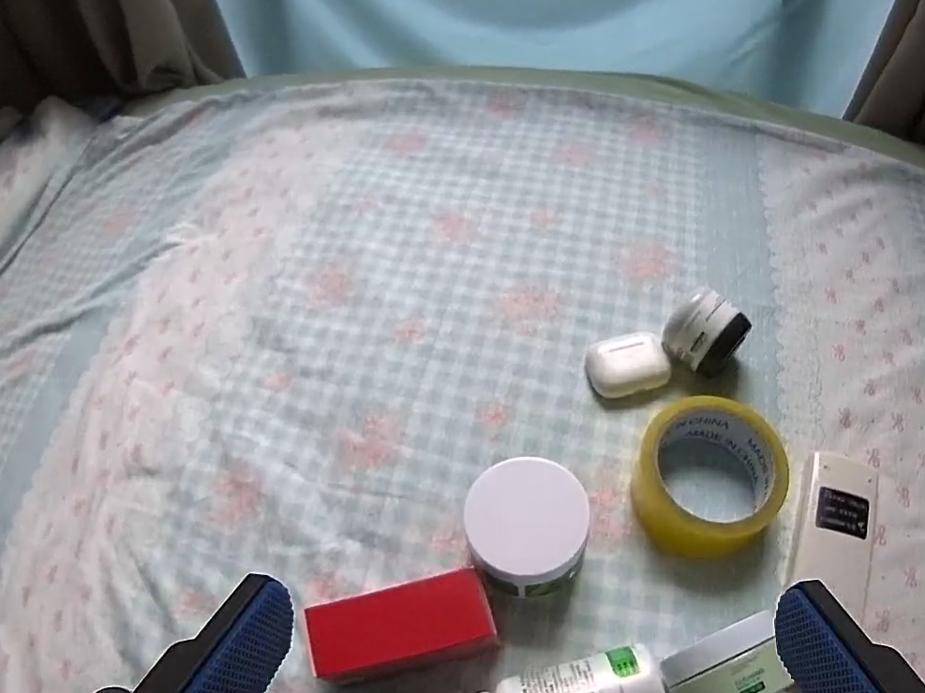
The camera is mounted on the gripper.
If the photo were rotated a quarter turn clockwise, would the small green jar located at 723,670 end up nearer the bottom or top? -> Bottom.
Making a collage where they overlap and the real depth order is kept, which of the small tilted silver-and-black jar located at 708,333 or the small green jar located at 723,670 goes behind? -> The small tilted silver-and-black jar.
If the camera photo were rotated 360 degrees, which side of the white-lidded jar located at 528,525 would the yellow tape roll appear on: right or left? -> Right.
